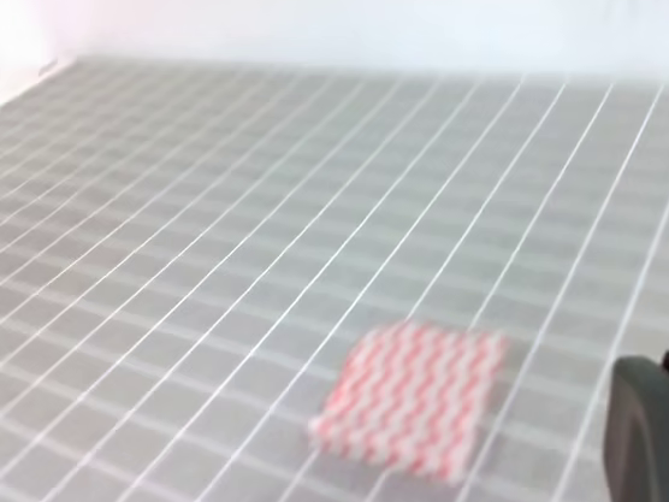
**The towel — how wide is it in reality? Answer in mm. Roughly is fine. Answer in JSON.**
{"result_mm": 103}

**Can you tell how far the towel is from the camera? Answer in mm. Roughly is fine. Answer in JSON.**
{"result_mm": 476}

